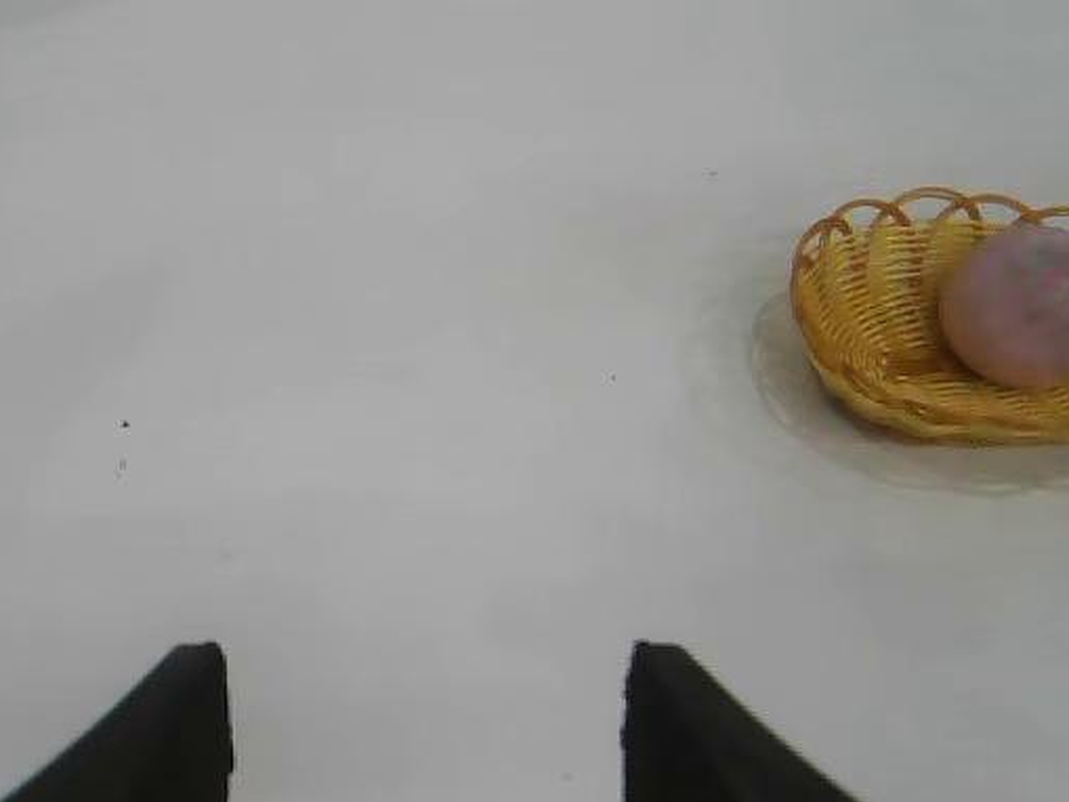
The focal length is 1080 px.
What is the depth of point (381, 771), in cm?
33.4
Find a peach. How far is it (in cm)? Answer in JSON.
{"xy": [1019, 307], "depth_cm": 39.1}
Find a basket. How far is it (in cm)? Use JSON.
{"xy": [857, 336], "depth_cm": 42.0}
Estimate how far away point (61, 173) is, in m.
0.485
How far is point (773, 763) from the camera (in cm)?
9.4
